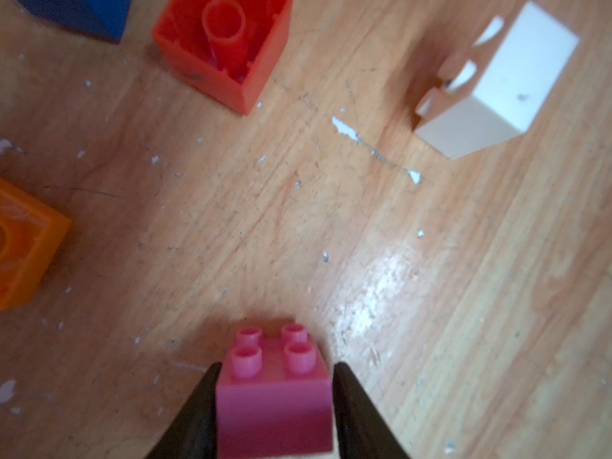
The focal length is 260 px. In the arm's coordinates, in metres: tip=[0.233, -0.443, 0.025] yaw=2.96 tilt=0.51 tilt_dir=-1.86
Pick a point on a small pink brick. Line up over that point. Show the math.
Small pink brick: pixel (273, 409)
Where the gripper would land: (277, 375)
Gap right in the image ≈ -0.002 m
Gap up in the image ≈ 0.002 m
Image right, in the arm's axes = (cos(yaw), sin(yaw)) = (cos(2.96), sin(2.96)) = (-0.984, 0.181)
Image up, in the arm's axes = (-sin(yaw), cos(yaw)) = (-0.181, -0.984)
Move = gap right · image right + gap up · image up = -0.002 · (-0.984, 0.181) + 0.002 · (-0.181, -0.984) = (0.002, -0.002) m
Goal = tip + move = (0.233, -0.443) + (0.002, -0.002) = (0.235, -0.445) m
Length of the move = √(0.002² + (-0.002)²) = 0.003 m
Lined up already (within 0.02 m)? 0.003 < 0.02, so yes
